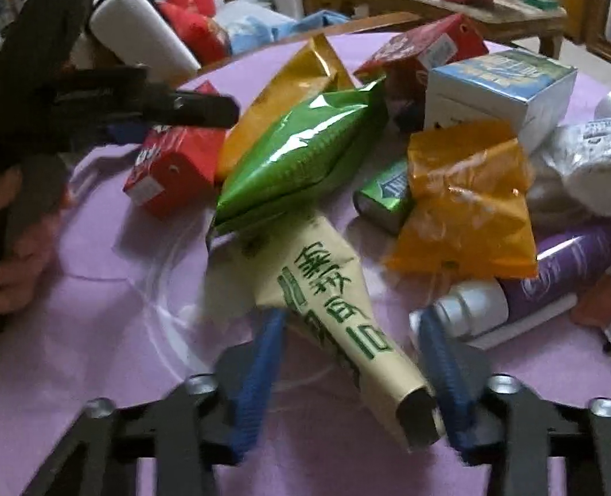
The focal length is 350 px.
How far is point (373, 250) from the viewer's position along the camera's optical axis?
17.7 cm

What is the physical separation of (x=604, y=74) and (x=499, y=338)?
2913mm

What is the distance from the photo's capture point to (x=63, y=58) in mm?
139

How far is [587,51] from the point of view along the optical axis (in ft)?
6.378

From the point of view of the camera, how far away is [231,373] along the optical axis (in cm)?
8.9

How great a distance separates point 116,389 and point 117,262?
3.22 inches

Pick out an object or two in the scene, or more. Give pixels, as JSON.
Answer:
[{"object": "tan paper wrapper", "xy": [345, 324]}]

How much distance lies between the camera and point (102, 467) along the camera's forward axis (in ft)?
0.175

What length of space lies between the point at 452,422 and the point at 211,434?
56 mm

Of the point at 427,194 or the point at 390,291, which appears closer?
the point at 427,194

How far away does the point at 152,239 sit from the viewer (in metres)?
0.205

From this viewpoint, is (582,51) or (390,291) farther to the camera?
(582,51)

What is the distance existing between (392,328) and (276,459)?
7.5 centimetres

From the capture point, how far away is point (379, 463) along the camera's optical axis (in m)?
0.114

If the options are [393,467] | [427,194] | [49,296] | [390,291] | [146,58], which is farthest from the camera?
[146,58]

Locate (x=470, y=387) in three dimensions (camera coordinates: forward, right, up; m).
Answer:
(0.076, 0.039, -0.035)

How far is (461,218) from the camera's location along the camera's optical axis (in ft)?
0.416

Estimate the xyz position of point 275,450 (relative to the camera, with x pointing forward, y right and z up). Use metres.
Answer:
(0.124, -0.014, -0.080)
